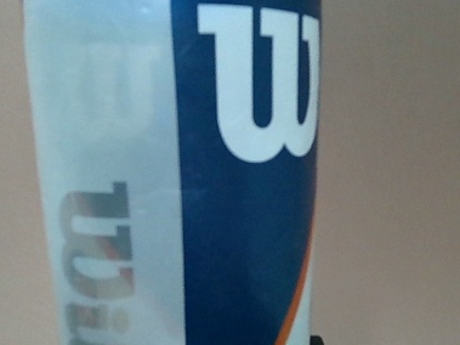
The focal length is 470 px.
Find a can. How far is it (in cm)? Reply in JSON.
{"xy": [172, 177], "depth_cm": 9.4}
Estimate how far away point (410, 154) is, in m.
0.24
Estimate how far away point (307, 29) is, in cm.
9.9
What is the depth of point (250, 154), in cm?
9.6
